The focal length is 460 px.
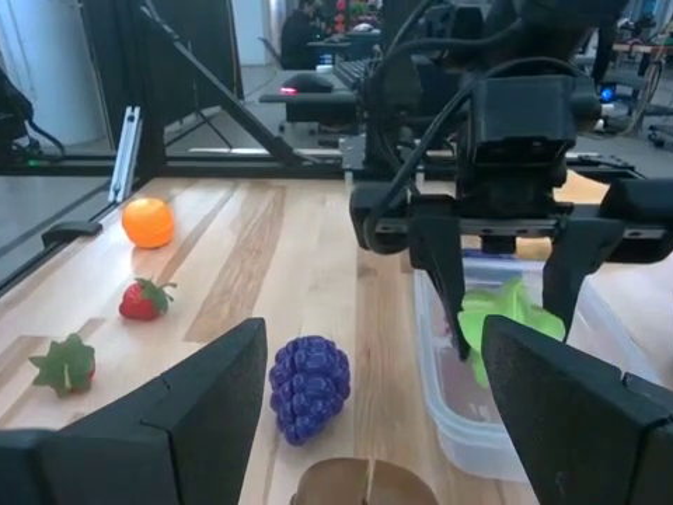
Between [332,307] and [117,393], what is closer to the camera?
[117,393]

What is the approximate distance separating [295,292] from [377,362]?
0.382 ft

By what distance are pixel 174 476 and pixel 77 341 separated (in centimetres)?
28.8

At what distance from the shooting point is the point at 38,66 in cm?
346.3

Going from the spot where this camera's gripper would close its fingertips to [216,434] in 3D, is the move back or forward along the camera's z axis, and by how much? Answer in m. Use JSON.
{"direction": "back", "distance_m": 0.036}

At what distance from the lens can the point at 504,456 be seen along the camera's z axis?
223mm

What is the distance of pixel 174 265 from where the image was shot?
1.514ft

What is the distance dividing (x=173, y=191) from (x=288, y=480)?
50.9 cm

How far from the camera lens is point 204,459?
6.8cm

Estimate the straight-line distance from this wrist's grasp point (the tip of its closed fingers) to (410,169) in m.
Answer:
0.169

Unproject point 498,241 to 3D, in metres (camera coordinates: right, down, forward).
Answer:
(0.102, -0.007, 0.290)

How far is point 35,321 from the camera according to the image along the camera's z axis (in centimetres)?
37.3

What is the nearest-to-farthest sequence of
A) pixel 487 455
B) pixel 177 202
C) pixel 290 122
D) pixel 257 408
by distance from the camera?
pixel 257 408 → pixel 487 455 → pixel 177 202 → pixel 290 122

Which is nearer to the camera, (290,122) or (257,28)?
(290,122)

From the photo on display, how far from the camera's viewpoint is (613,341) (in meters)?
0.273

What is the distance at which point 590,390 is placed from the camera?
68 mm

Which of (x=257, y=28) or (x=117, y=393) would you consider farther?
(x=257, y=28)

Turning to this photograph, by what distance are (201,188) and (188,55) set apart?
184 millimetres

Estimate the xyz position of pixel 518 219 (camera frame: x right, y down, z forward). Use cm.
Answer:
(10.6, -1.9, 26.8)

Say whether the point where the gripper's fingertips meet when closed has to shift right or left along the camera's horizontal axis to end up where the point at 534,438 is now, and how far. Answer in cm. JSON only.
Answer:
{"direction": "right", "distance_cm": 2.7}

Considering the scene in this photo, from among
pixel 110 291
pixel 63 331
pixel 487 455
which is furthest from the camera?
pixel 110 291

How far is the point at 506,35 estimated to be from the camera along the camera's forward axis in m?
0.255

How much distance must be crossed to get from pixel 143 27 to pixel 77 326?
454mm

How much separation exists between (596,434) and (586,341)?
313 mm

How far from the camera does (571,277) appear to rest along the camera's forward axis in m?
0.239

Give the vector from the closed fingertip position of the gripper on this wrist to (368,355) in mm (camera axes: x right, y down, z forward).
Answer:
(14, 57, 228)

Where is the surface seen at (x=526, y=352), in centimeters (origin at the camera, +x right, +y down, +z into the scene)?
(3.6, 1.9, 8.6)
